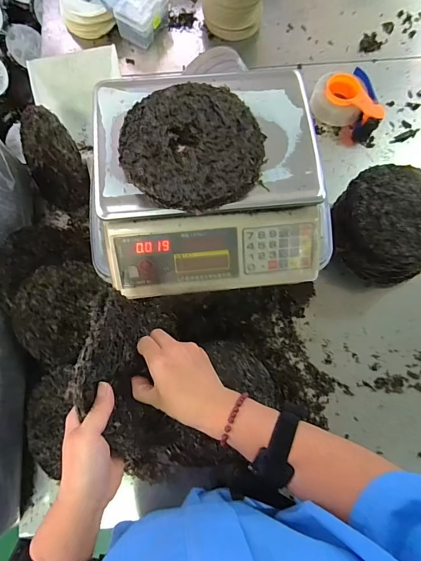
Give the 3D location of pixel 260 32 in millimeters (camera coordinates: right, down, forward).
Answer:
(133, -664, 936)

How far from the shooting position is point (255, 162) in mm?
481

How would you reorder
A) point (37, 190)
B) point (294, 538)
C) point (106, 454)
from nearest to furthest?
1. point (294, 538)
2. point (106, 454)
3. point (37, 190)

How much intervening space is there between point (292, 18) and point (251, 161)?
2.302 ft

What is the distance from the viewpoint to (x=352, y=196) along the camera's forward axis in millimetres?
677

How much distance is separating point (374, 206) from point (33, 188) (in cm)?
72.4

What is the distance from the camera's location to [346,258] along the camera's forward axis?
77.2 centimetres

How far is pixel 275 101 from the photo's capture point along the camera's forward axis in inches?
21.07

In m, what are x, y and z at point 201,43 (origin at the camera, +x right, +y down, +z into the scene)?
(-0.023, -0.629, 0.929)

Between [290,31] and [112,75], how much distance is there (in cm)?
49.3

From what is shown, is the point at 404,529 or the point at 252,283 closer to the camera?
the point at 404,529

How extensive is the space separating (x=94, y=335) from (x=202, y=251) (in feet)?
0.760

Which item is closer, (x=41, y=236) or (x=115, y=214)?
(x=115, y=214)

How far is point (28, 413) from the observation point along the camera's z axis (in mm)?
641

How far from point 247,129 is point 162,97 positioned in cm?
13.1

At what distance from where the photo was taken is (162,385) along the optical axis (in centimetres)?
37.1

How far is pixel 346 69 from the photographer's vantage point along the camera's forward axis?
91.1 cm

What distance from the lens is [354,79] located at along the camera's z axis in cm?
81.4

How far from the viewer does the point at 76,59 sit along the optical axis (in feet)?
2.410

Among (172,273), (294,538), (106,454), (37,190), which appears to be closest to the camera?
(294,538)

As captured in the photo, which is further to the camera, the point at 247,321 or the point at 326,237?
the point at 247,321

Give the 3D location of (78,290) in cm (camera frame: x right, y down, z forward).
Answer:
(-24.7, 1.9, 65.4)

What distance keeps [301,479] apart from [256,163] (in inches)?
15.00
